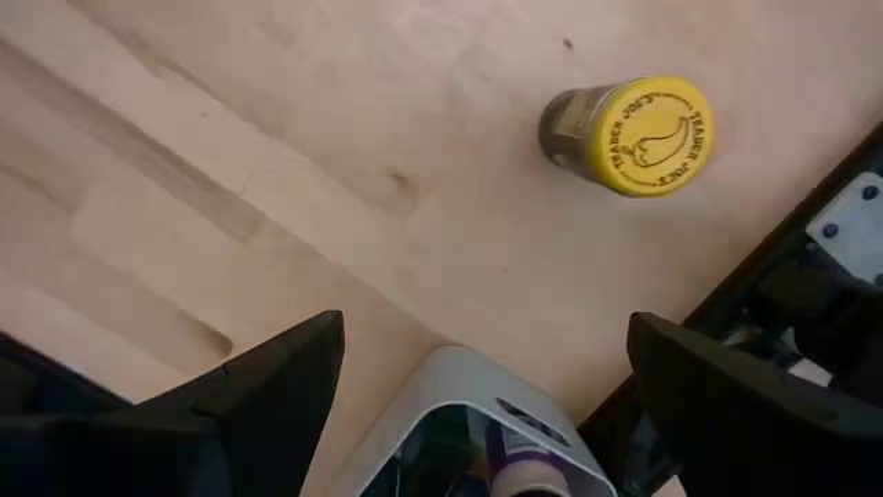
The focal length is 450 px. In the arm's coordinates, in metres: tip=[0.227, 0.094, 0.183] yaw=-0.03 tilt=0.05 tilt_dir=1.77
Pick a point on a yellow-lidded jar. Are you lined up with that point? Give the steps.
Yellow-lidded jar: at (628, 134)
Going straight down, the gripper lands at: (462, 186)
Error right in the image: about 0.063 m
Error up in the image: about 0.040 m
Image right, in the arm's axes = (cos(yaw), sin(yaw)) = (cos(-0.03), sin(-0.03)) = (1.000, -0.030)
Image up, in the arm's axes = (-sin(yaw), cos(yaw)) = (0.030, 1.000)
Move = error right * image right + error up * image up = 0.063 * (1.000, -0.030) + 0.040 * (0.030, 1.000) = (0.064, 0.038) m
Goal = tip + move = (0.227, 0.094) + (0.064, 0.038) = (0.291, 0.132) m
Length of the move = sqrt(0.064^2 + 0.038^2) = 0.074 m
Lined up (within 0.02 m)? 0.074 >= 0.02, so no
